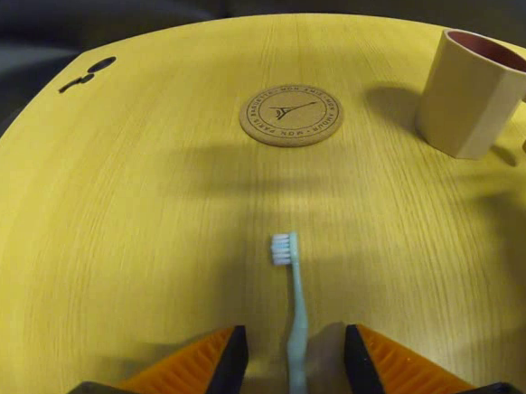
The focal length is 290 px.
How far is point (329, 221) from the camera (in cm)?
18.4
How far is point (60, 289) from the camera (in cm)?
15.3
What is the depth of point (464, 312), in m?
0.145
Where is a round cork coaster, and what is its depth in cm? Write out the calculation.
Position in the image: (293, 116)
Edge pixels: (239, 115), (342, 115)
Span in the image = 342 - 239 = 103 px
Actual span ≈ 9.1 cm
Distance from the camera = focal length · actual span / span in the image = 290 · 9.1 / 103 = 25.6 cm
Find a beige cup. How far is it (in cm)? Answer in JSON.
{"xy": [482, 75], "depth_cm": 14.2}
